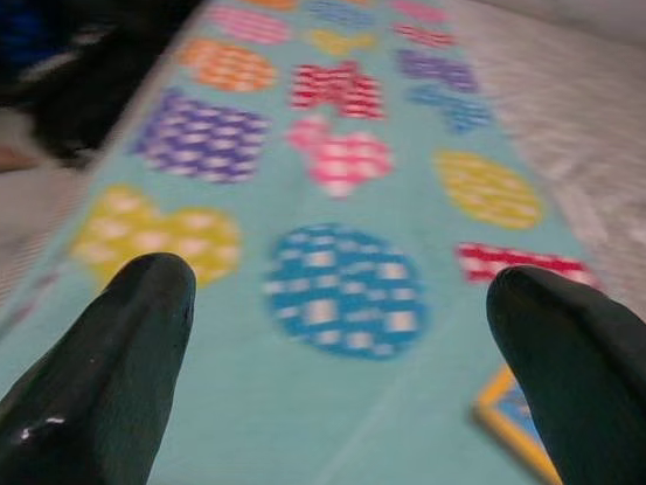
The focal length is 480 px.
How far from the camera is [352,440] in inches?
10.59

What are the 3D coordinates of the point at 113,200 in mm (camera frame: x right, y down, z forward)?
(-164, -33, 370)

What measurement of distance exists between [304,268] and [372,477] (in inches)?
6.27

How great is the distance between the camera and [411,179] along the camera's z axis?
50.3cm

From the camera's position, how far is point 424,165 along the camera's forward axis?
532 millimetres

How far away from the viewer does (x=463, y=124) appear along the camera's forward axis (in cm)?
64.9

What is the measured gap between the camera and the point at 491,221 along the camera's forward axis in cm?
48.2

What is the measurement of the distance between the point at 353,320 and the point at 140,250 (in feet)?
0.526

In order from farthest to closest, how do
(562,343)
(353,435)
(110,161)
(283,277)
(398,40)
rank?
(398,40) > (110,161) > (283,277) > (353,435) > (562,343)

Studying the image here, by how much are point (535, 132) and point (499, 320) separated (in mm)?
692

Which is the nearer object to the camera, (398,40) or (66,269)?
(66,269)

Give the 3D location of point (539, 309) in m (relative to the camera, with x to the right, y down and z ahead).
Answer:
(0.038, 0.012, 0.084)

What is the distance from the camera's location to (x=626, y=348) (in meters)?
0.067

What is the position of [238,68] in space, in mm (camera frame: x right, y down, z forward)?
(-107, -220, 606)

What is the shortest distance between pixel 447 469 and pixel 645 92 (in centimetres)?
106.4

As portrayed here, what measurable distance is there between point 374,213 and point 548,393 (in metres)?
0.365

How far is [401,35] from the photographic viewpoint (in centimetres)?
87.7

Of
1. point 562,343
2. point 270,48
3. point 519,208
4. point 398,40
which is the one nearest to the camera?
point 562,343

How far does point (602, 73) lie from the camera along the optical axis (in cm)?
106.2

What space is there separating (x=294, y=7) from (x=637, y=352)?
88.8cm

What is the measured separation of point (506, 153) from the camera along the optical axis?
2.014ft

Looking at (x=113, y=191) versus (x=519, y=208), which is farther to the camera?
(x=519, y=208)

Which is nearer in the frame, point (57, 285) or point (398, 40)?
point (57, 285)
